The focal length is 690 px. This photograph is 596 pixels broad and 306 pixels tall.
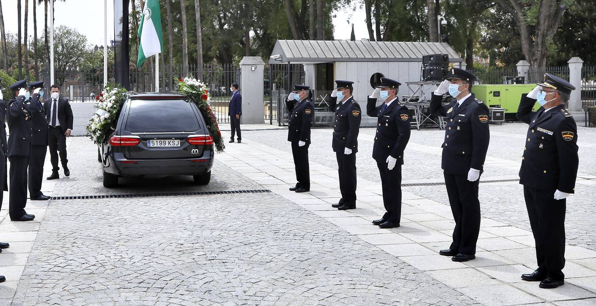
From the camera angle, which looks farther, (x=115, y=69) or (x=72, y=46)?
(x=72, y=46)

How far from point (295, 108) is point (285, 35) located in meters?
40.4

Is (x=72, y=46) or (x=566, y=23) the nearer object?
(x=566, y=23)

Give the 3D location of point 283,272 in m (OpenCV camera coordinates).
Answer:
(-0.13, 1.04, 6.04)

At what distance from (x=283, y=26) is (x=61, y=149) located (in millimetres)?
38863

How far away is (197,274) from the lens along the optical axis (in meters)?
5.92

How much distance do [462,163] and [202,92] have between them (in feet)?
22.7

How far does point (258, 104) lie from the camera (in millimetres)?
28376

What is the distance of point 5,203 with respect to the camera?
32.0 feet

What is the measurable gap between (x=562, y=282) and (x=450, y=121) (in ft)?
6.11

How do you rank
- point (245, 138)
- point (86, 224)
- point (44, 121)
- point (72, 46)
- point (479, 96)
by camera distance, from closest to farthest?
point (86, 224)
point (44, 121)
point (245, 138)
point (479, 96)
point (72, 46)

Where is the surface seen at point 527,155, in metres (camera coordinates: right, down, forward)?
(1.93, 0.02, 5.92)

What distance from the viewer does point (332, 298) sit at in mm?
5296

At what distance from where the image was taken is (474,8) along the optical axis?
47069 mm

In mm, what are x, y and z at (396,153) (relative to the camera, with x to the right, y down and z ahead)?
(1131, -2, 8020)

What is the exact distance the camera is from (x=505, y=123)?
2874cm

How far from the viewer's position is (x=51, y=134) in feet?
39.7

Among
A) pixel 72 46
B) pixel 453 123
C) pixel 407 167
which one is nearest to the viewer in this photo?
pixel 453 123

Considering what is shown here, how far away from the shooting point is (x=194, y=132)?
10.6 metres

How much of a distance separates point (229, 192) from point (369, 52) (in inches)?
716

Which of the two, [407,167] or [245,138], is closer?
[407,167]

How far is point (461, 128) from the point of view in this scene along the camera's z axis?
6712mm

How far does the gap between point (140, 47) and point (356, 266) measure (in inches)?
486
